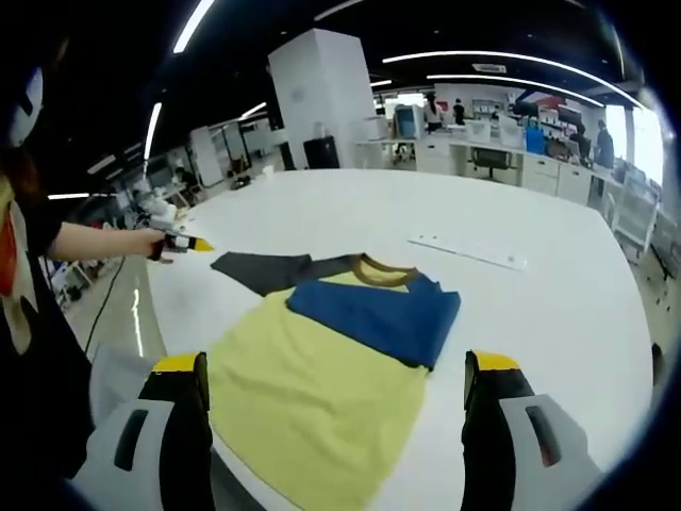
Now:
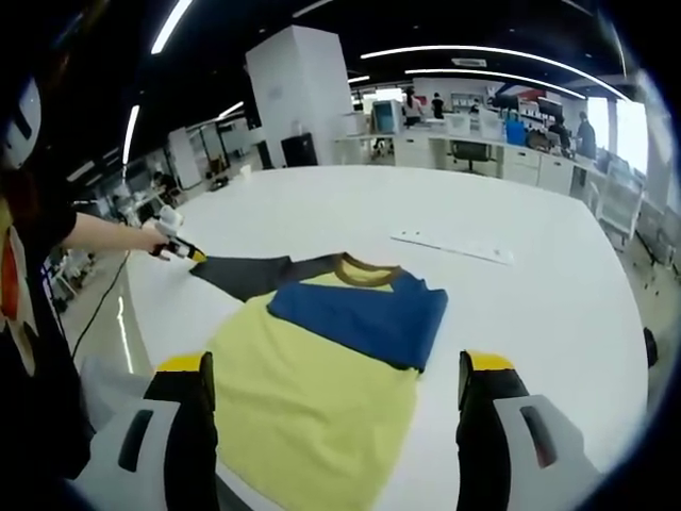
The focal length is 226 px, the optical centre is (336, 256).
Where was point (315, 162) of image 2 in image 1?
[337, 165]
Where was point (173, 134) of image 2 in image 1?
[195, 132]
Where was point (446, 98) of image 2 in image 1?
[467, 104]
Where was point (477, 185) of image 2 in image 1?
[495, 192]
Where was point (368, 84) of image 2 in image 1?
[390, 88]
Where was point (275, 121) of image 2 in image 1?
[297, 123]
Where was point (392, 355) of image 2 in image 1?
[404, 352]
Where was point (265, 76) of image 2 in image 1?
[287, 78]
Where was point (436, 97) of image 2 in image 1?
[458, 103]
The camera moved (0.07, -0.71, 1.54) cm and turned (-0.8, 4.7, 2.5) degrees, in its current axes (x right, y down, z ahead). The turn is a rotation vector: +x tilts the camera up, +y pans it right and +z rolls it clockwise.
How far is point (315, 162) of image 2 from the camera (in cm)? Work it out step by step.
In image 1: (337, 165)
Lens distortion: small
With the camera's turn undone = (337, 165) rotated by (0.8, -4.7, -2.5) degrees = (314, 161)
Parallax in x = 314 - 315 = -1 px, too small to triangulate
Depth by eye ≈ 276.2 cm
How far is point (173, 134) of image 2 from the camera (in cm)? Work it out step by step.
In image 1: (195, 132)
Lens distortion: too large to triangulate
Depth by eye ≈ 398.2 cm
